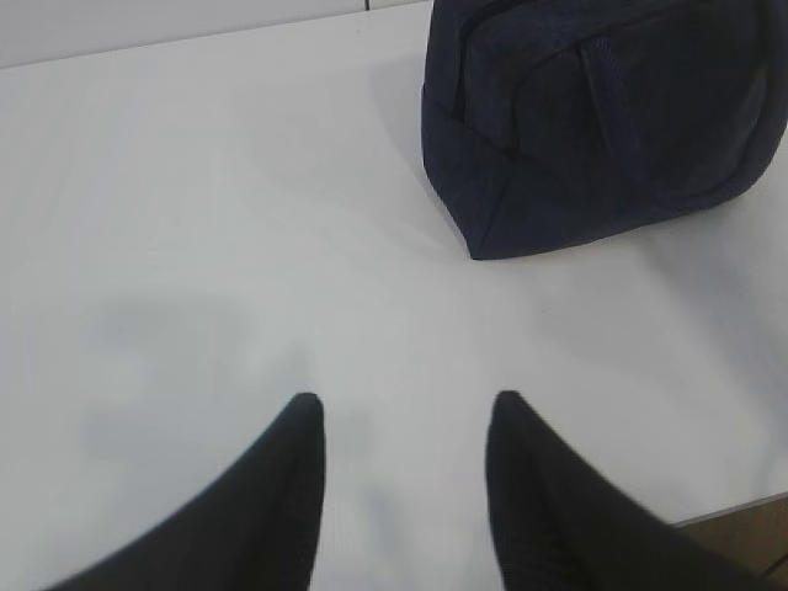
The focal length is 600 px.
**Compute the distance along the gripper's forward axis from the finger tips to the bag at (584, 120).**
0.236 m.

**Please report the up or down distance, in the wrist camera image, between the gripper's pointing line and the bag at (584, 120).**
Up: 0.033 m.

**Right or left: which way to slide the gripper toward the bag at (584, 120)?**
Right.

